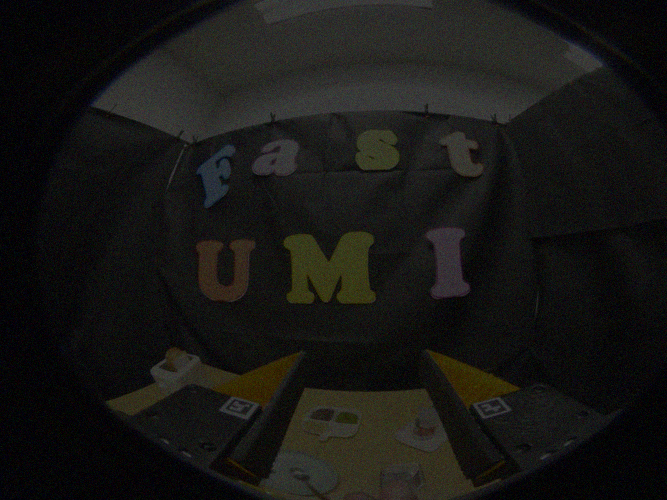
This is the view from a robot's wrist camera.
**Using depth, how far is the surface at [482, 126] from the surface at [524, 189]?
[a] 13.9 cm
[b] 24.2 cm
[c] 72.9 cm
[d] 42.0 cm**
d

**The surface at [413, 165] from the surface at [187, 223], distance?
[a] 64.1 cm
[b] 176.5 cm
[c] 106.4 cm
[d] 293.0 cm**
c

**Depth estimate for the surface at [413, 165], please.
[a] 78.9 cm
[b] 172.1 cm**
a

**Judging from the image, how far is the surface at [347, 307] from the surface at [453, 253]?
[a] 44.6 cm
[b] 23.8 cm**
a

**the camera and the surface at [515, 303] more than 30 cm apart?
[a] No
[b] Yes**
b

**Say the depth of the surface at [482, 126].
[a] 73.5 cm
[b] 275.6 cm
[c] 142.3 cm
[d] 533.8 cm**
a

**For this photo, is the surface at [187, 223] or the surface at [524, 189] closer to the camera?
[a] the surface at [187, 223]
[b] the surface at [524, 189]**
b

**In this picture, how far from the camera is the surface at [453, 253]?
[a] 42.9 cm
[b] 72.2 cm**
b

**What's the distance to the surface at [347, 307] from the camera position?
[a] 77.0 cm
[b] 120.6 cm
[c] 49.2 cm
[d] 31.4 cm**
a

